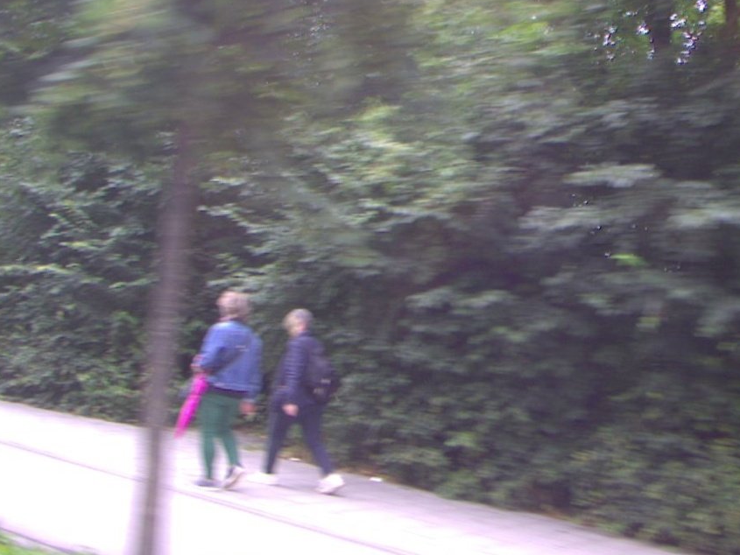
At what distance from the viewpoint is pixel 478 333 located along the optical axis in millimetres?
7986

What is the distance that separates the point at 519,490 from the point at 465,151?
5.08 m

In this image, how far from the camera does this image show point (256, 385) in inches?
307

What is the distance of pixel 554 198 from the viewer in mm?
7897

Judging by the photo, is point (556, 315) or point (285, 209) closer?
point (285, 209)

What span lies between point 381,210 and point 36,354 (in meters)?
6.72

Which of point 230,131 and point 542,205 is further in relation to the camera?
point 542,205

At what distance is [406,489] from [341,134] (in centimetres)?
518

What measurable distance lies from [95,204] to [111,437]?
3.86 metres

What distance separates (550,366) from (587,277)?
893 millimetres

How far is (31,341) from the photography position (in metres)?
14.1

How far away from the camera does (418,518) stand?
7.03 metres

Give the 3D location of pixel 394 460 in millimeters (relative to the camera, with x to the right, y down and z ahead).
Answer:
(276, 1930, 9486)

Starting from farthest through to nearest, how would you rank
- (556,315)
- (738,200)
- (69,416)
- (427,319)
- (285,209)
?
1. (69,416)
2. (427,319)
3. (556,315)
4. (738,200)
5. (285,209)

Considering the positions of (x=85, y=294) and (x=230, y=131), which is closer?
(x=230, y=131)

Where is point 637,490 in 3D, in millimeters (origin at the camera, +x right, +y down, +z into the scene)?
(2331, 1784, 7192)

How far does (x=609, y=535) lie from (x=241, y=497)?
3.14 m

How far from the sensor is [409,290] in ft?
29.5

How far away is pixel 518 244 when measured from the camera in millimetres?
8161

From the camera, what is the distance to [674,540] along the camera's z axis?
7.19m

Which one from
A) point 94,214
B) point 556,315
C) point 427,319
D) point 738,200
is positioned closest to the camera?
point 738,200

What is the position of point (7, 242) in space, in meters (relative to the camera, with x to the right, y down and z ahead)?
(-5.53, -0.45, 14.83)

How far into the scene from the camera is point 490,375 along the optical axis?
8818 mm
